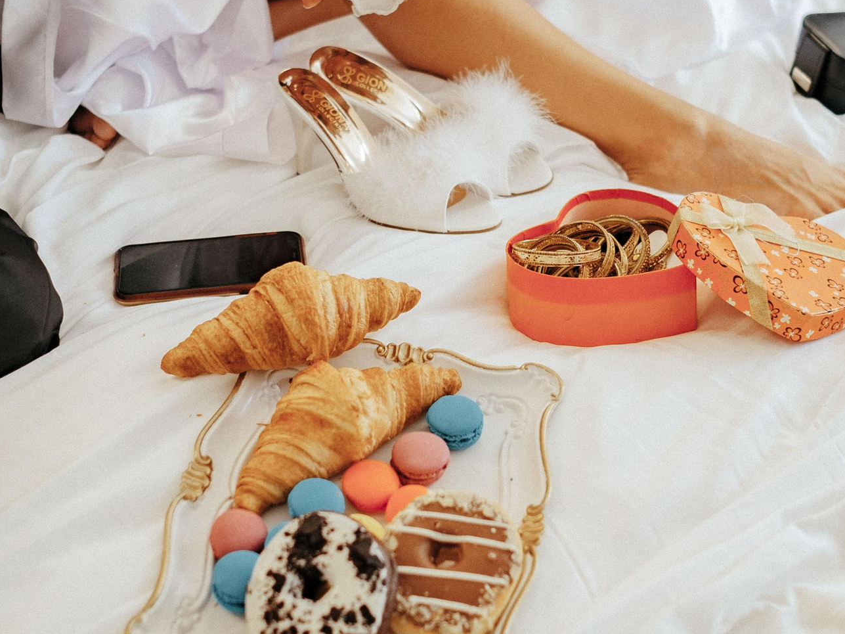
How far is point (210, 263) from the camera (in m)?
1.355
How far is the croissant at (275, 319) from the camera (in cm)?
124.3
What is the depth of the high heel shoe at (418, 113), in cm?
148.6
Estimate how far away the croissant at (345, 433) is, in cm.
114.7
